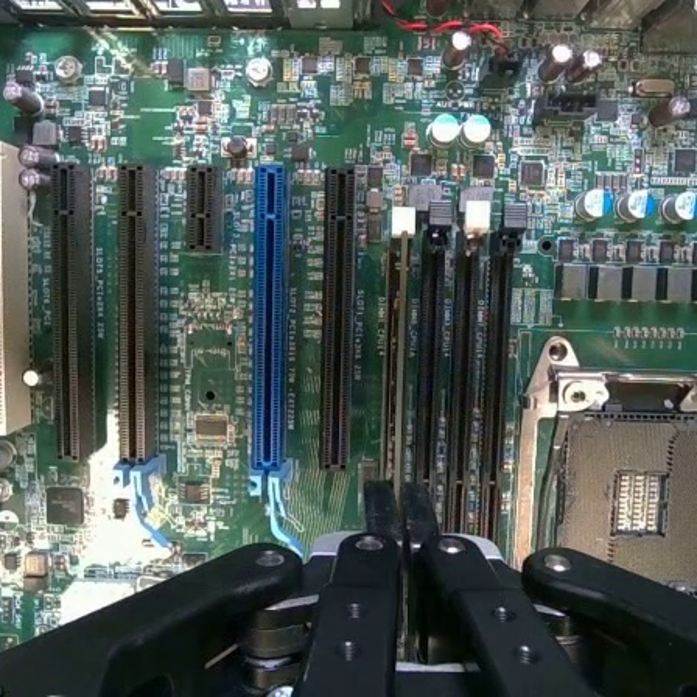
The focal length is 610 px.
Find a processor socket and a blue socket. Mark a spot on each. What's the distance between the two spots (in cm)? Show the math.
Processor socket: at (641, 498), depth ≈ 19.0 cm
Blue socket: at (269, 324), depth ≈ 18.1 cm
Gap across the image ≈ 12.7 cm
Depth gap = 19.0 - 18.1 = 0.9 cm
Total distance = sqrt(gap across the image^2 + depth gap^2) = sqrt(12.7^2 + 0.9^2) = 12.7 cm
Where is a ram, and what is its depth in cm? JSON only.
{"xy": [395, 358], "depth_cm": 18.6}
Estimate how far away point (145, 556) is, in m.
0.196
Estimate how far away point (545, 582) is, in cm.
10.0
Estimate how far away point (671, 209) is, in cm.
17.8
